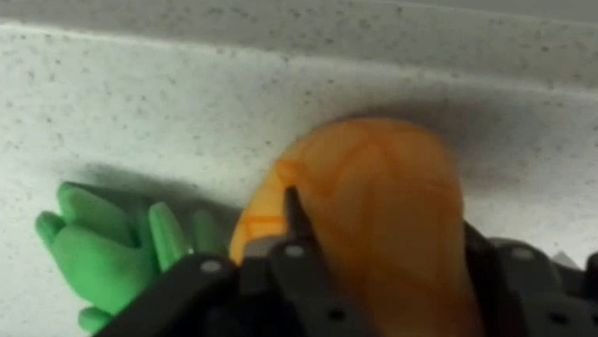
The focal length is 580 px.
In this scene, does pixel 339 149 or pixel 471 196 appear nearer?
pixel 339 149

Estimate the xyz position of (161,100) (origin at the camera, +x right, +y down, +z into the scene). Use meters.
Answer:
(-0.041, -0.020, 0.168)

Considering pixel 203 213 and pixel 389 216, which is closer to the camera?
pixel 389 216

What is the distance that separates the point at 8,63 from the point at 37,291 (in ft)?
0.54

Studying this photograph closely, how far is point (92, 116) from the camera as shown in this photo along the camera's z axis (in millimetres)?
176

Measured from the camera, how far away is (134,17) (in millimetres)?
156

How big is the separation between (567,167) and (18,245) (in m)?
0.22

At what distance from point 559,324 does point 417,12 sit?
0.322ft

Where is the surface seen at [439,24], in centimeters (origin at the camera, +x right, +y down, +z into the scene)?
(3.9, -4.1, 16.5)

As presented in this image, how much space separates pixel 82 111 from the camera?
174mm

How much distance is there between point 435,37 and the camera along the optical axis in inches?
6.40

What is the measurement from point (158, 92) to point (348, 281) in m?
0.08

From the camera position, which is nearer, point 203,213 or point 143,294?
point 143,294

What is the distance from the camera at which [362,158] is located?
5.82 inches

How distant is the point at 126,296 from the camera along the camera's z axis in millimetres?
185

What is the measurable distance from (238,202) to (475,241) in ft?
0.31

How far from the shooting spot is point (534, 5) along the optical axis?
0.32m

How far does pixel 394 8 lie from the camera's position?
0.17 m

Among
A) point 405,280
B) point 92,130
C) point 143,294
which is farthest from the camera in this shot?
point 92,130

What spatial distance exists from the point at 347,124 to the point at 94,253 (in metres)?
0.09

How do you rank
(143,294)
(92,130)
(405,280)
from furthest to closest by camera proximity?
(92,130)
(405,280)
(143,294)

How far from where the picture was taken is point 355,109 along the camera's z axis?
16.6 centimetres

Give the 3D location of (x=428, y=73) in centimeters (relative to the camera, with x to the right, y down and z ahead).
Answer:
(3.4, -2.5, 15.6)
